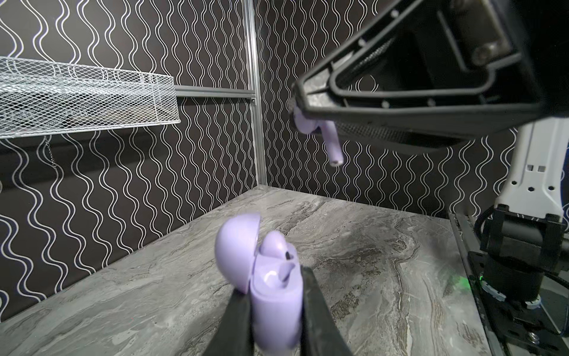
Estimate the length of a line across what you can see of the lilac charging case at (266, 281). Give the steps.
Physical span: about 2.1 cm
Opposite edges: (243, 293), (299, 264)
Span in the image = sqrt((299 - 243)^2 + (293 - 264)^2) = 63 px
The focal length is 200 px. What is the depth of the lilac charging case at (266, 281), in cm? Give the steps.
Depth = focal length * physical span / span in the image = 200 * 2.1 / 63 = 6.7 cm
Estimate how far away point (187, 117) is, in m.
0.677
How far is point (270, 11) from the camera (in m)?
0.798
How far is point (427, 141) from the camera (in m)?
0.101
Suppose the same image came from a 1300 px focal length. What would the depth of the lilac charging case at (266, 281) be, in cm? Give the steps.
Depth = focal length * physical span / span in the image = 1300 * 2.1 / 63 = 43.3 cm
